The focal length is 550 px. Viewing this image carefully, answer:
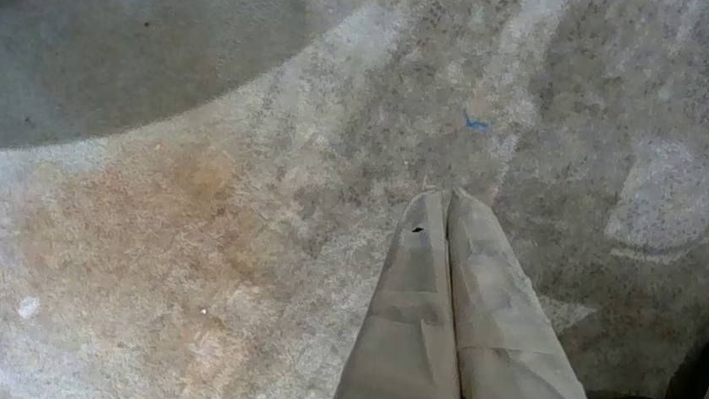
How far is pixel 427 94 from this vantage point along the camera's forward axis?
0.465 meters

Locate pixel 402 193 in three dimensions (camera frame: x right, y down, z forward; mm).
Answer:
(44, -5, 485)

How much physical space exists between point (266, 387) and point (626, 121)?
41.8 centimetres

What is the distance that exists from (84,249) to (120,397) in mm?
159

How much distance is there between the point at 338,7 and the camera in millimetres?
456

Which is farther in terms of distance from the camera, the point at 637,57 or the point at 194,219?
the point at 194,219

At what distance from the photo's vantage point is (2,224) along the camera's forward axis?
0.527 meters

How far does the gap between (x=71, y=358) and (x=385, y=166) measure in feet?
1.213

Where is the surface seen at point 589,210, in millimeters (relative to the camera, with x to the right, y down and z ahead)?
(210, 10, 473)

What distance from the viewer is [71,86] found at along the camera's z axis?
49.1 cm

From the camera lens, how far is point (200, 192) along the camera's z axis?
0.502 meters

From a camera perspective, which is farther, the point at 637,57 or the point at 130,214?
the point at 130,214

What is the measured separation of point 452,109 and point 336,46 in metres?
0.110

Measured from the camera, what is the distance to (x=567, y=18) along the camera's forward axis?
0.441m

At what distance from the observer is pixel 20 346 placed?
555mm

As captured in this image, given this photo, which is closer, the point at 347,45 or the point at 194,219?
the point at 347,45

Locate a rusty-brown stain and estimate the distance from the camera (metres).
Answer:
[139, 259], 0.522 metres

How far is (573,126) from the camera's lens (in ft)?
1.504
